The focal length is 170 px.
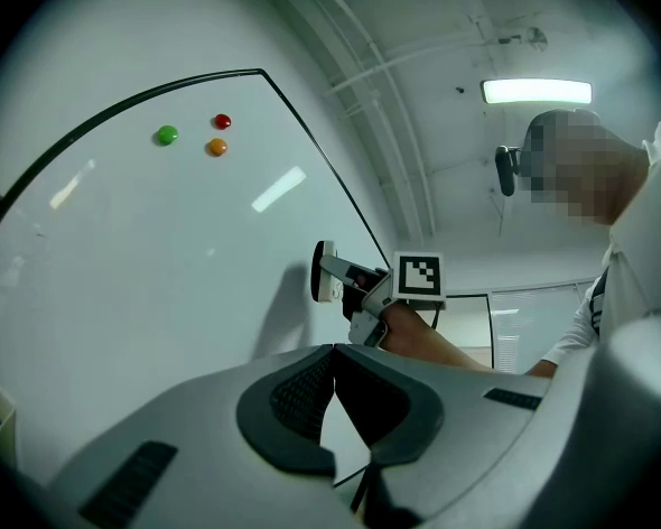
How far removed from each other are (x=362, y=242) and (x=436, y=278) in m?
0.397

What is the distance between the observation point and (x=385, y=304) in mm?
199

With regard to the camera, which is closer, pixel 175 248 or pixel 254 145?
pixel 175 248

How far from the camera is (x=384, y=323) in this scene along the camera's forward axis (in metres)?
0.214

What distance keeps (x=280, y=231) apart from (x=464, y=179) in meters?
2.676

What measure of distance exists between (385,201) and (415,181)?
50.8 cm

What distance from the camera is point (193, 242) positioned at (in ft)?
0.603

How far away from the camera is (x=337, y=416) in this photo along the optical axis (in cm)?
36.1

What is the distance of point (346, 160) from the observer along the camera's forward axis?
4.582 feet

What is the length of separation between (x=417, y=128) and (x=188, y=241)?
2412 millimetres

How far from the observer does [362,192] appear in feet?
5.391

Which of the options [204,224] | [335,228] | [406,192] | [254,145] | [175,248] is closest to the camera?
[175,248]

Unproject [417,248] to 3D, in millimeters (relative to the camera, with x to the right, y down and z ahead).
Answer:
(1430, -270, 2609)

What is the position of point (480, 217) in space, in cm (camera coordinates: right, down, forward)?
(236.3, -74.0, 212.1)

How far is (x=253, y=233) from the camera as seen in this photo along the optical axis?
25.8cm

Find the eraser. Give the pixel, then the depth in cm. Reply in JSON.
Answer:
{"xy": [322, 274], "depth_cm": 27.5}

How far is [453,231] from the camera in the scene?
7.967 ft

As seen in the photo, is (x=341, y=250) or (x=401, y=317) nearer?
(x=401, y=317)
